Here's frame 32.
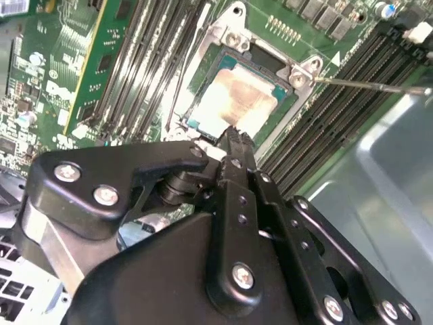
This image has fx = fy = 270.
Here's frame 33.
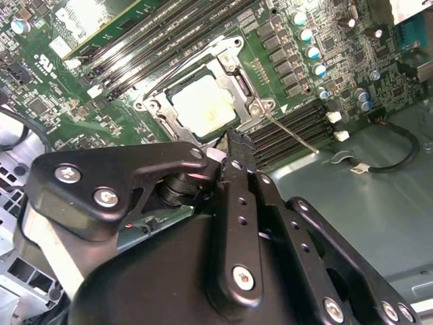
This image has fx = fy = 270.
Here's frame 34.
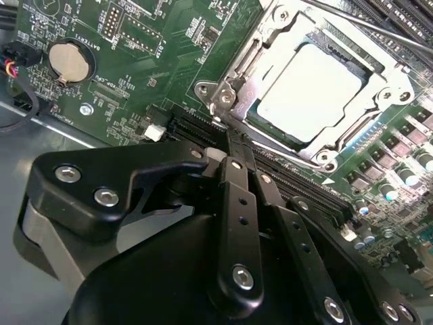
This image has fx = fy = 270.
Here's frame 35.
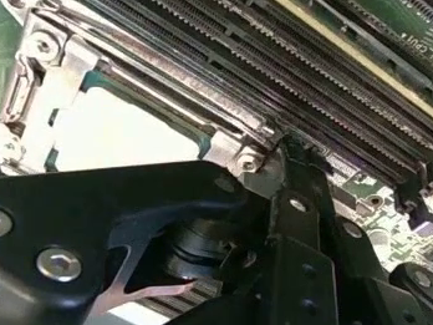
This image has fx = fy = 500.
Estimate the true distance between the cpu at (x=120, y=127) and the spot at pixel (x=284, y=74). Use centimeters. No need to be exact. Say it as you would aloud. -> Five centimetres
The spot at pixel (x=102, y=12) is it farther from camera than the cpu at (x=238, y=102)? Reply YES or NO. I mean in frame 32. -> NO
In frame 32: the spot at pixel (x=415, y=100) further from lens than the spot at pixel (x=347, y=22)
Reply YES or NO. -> YES
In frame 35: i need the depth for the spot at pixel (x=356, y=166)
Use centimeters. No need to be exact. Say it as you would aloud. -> Fifteen centimetres
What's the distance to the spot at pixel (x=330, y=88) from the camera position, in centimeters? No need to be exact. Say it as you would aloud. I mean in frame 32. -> Seventeen centimetres
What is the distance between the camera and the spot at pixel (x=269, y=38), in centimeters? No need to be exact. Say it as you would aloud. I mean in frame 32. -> Fifteen centimetres
